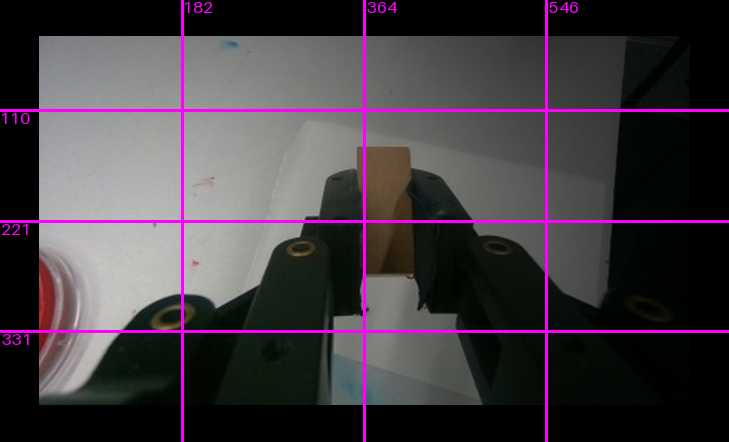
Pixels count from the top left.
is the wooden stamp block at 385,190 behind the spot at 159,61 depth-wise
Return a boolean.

false

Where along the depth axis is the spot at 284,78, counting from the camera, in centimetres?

19.4

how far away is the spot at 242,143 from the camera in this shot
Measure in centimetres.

18.1

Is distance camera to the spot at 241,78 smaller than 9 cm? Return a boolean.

false

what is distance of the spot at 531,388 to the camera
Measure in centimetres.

5.2

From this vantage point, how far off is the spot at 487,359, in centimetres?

7.1

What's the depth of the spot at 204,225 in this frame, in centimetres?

16.6

